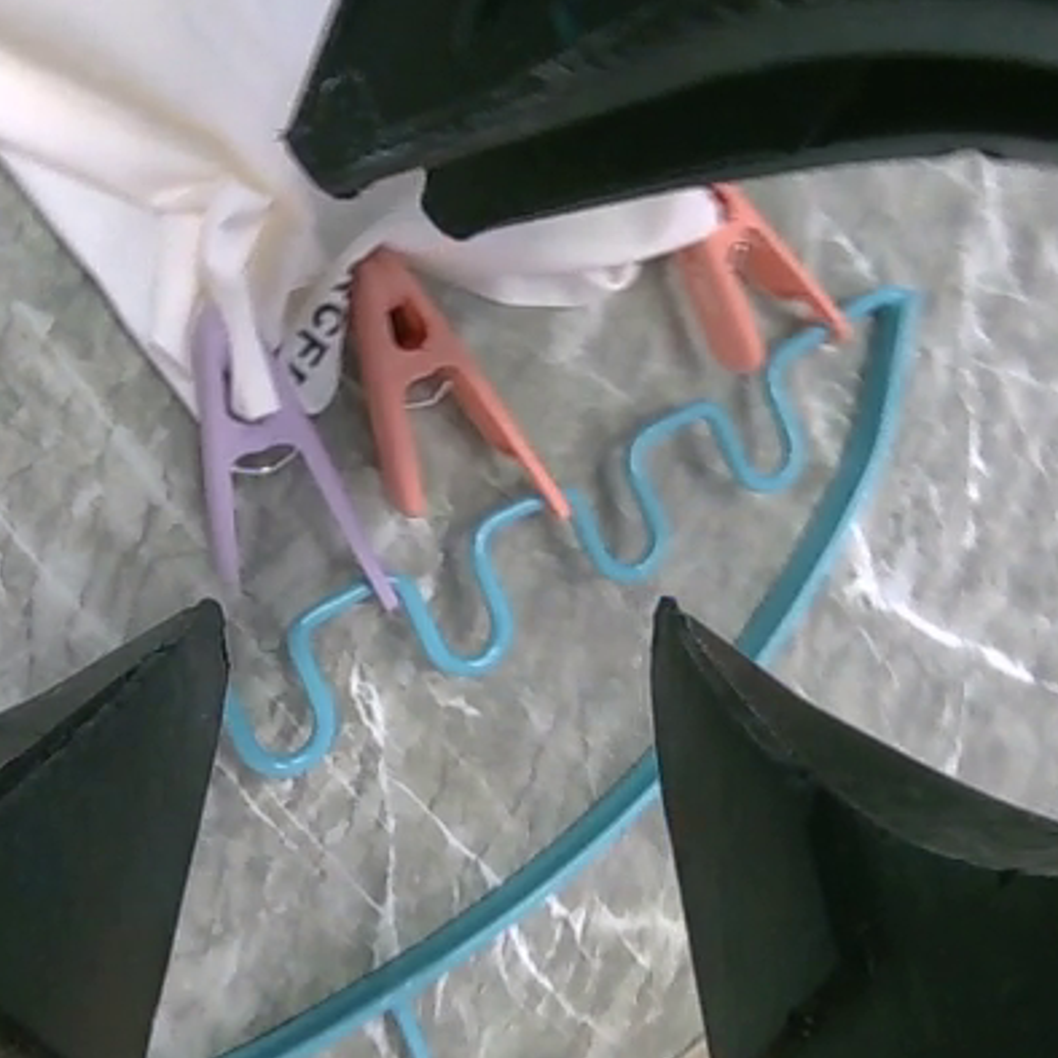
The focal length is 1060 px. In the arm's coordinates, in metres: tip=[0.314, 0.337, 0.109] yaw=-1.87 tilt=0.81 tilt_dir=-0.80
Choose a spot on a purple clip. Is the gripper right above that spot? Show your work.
Purple clip: at (224, 436)
Where the gripper would land: (250, 515)
Offset right in the picture ~ -0.010 m
Offset up in the picture ~ 0.021 m
Picture right, in the arm's axes = (cos(yaw), sin(yaw)) = (cos(-1.87), sin(-1.87)) = (-0.295, -0.956)
Picture up, in the arm's axes = (-sin(yaw), cos(yaw)) = (0.956, -0.295)
Move = offset right * picture right + offset up * picture up = -0.010 * (-0.295, -0.956) + 0.021 * (0.956, -0.295) = (0.023, 0.003) m
New position = tip + move = (0.314, 0.337) + (0.023, 0.003) = (0.337, 0.340) m
Distance to move = sqrt(0.023**2 + 0.003**2) = 0.023 m
Lined up (within 0.02 m)? 0.023 >= 0.02, so no
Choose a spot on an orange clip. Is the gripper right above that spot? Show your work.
Orange clip: at (745, 248)
Where the gripper would land: (250, 515)
Offset right in the picture ~ 0.129 m
Offset up in the picture ~ 0.061 m
Picture right, in the arm's axes = (cos(yaw), sin(yaw)) = (cos(-1.87), sin(-1.87)) = (-0.295, -0.956)
Picture up, in the arm's axes = (-sin(yaw), cos(yaw)) = (0.956, -0.295)
Move = offset right * picture right + offset up * picture up = 0.129 * (-0.295, -0.956) + 0.061 * (0.956, -0.295) = (0.020, -0.141) m
New position = tip + move = (0.314, 0.337) + (0.020, -0.141) = (0.334, 0.196) m
Distance to move = sqrt(0.020**2 + (-0.141)**2) = 0.142 m
Lined up (within 0.02 m)? 0.142 >= 0.02, so no
